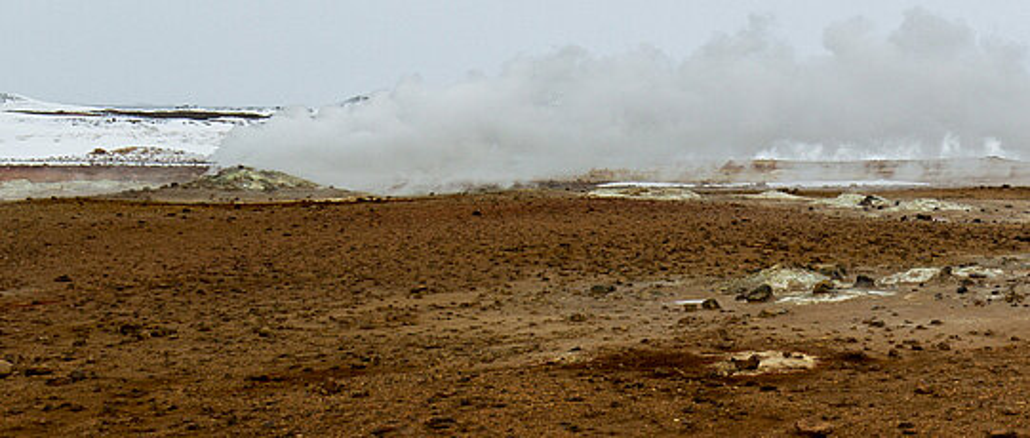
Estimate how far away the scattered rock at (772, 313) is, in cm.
950.0
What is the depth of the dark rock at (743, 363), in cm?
703.1
